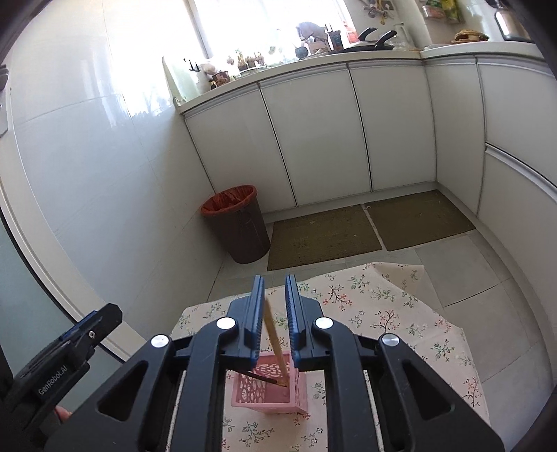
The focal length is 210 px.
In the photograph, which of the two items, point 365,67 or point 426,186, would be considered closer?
point 365,67

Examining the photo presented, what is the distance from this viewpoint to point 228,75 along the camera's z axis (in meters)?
1.192

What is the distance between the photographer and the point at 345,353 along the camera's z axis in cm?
6.1

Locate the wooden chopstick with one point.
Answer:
[275,342]

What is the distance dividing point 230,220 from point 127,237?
41.6 cm

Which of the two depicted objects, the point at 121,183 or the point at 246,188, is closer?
the point at 121,183

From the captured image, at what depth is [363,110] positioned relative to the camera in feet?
2.580

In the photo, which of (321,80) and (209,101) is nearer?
(321,80)

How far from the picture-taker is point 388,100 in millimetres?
735

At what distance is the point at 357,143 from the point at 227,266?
84.8cm

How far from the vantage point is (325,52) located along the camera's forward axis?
0.946 m

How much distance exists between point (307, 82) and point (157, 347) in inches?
38.47

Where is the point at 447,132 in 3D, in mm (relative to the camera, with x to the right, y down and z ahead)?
(785, -445, 664)

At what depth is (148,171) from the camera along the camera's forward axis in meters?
0.646

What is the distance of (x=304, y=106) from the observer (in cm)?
81.4

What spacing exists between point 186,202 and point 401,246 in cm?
91.2

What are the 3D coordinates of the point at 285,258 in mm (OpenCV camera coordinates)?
(46, 125, 936)

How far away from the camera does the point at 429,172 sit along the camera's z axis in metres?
0.898
